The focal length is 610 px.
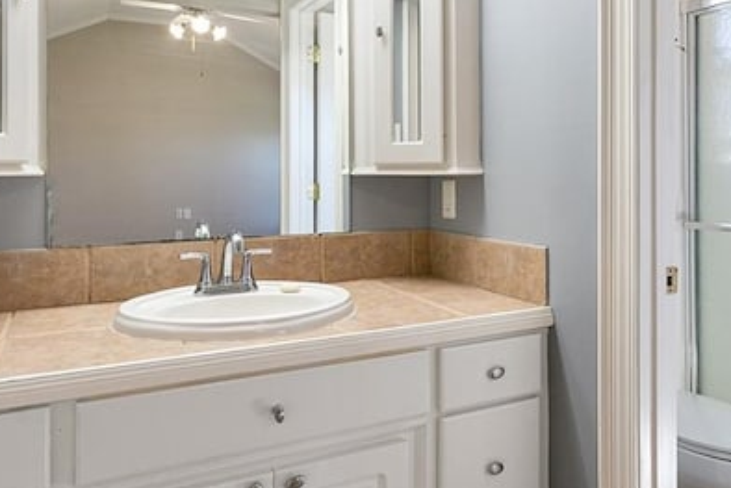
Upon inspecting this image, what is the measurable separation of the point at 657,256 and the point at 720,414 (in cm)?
89

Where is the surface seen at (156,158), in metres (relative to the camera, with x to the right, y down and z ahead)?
(-0.54, -0.23, 1.63)

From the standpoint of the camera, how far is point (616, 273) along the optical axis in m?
1.24

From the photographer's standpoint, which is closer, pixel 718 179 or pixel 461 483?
pixel 461 483

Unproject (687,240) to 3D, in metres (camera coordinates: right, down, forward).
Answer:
(1.29, -0.02, 2.33)

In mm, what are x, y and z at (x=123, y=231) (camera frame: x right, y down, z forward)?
(-609, -40, 1607)

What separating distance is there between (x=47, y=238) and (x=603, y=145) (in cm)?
131

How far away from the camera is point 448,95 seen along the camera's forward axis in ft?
5.41

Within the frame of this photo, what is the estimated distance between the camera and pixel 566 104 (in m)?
1.35

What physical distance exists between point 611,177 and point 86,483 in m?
1.11

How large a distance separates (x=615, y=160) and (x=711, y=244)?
4.48 ft

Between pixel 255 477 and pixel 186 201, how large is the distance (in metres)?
0.78

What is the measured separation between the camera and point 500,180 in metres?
1.60

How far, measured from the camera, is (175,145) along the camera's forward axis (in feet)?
5.43

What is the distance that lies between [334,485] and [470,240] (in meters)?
0.76

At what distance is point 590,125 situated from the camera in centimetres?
129

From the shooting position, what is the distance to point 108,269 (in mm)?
1589

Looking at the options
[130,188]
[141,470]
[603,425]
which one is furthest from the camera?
[130,188]

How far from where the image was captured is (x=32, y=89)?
56.2 inches

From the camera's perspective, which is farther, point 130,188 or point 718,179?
point 718,179

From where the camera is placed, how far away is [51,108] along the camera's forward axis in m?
1.52

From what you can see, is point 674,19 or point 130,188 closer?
point 674,19

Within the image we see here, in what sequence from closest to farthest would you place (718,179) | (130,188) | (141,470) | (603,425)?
(141,470) → (603,425) → (130,188) → (718,179)
